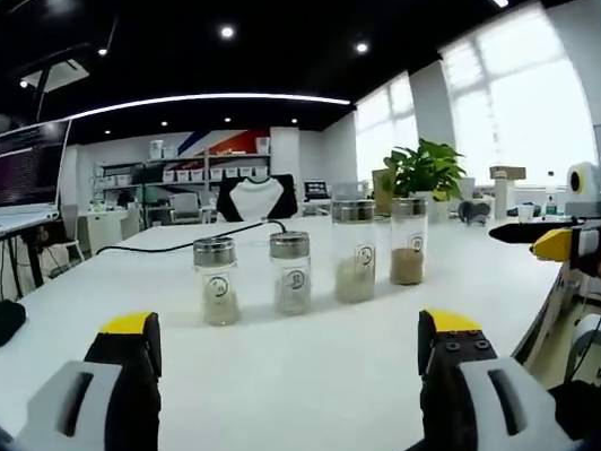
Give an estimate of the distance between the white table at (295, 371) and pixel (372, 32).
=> 3.44 meters
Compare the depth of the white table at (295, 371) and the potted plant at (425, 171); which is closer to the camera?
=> the white table
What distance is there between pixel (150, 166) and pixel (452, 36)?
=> 4.66 meters
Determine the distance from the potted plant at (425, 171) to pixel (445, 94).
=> 2.21 meters
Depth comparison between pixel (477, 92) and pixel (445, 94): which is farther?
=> pixel (445, 94)
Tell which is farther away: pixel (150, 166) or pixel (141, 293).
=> pixel (150, 166)
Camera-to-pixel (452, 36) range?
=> 1.68 meters
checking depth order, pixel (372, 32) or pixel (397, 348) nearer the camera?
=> pixel (397, 348)
